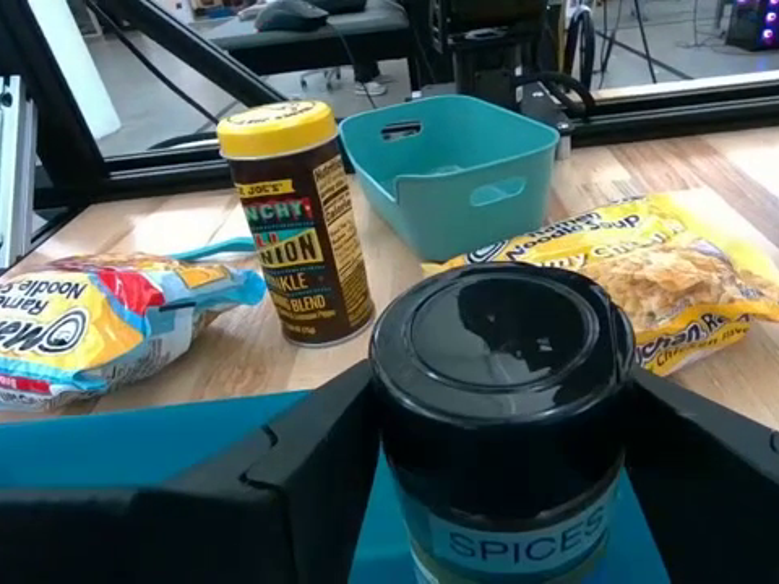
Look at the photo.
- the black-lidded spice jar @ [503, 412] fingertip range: 3.4cm.
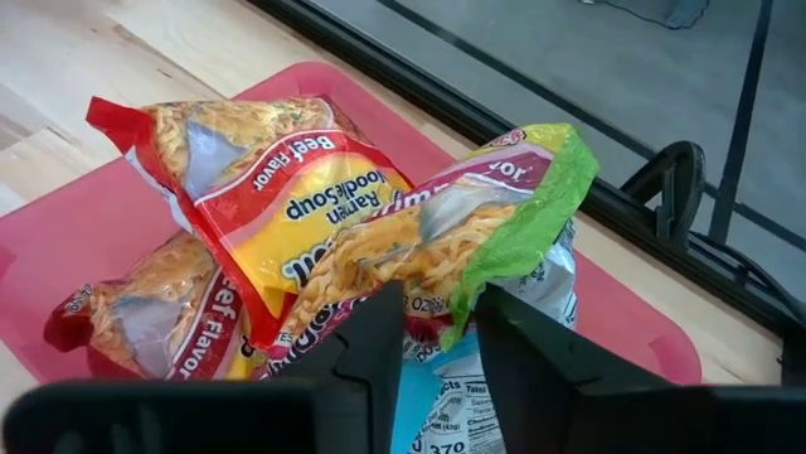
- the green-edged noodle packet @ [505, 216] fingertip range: 2.8cm.
